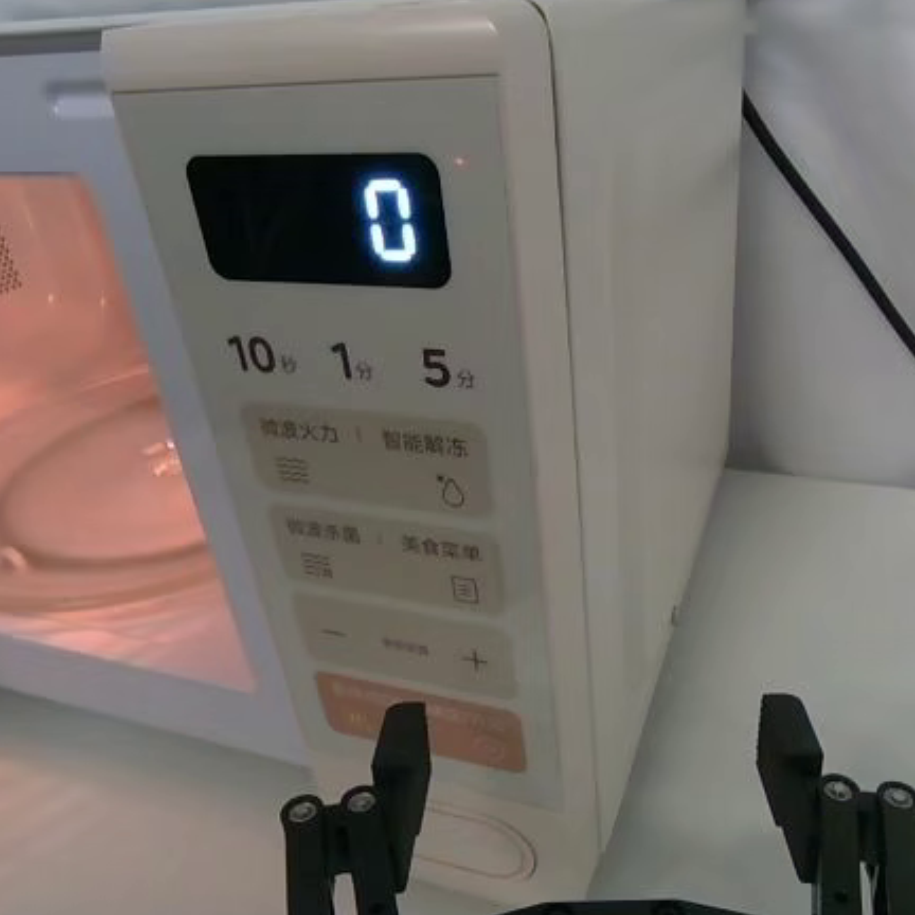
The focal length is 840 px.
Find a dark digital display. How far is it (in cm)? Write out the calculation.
Pixel: (297, 219)
Endpoints: (317, 154), (319, 282)
Size in pixels = sqrt((319 - 317)^2 + (282 - 154)^2) = 128 px
True size ≈ 2.4 cm
Depth = focal length * true size / size in pixels = 840 * 2.4 / 128 = 15.8 cm
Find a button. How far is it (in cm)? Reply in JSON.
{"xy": [373, 638], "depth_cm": 20.8}
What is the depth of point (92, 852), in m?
0.291
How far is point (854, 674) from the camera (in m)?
0.346
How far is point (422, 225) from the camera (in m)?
0.148
